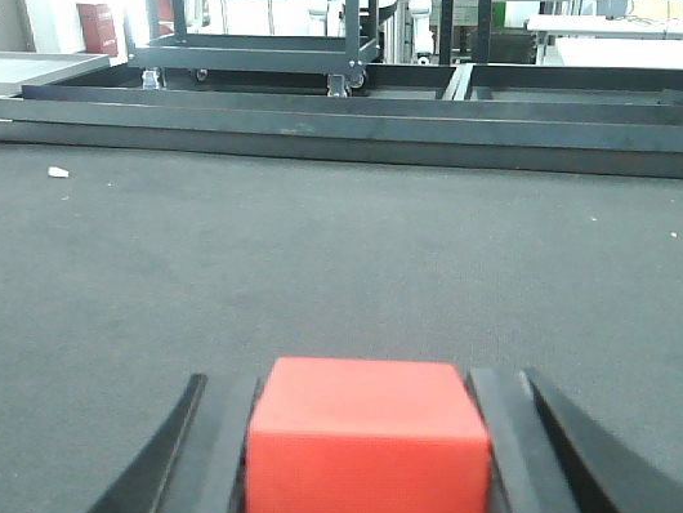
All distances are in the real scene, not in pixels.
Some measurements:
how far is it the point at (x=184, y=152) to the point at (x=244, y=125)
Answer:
Approx. 4.9 in.
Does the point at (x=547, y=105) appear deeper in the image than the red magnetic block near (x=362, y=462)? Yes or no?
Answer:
Yes.
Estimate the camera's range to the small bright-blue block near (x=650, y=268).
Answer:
I can't spot any small bright-blue block.
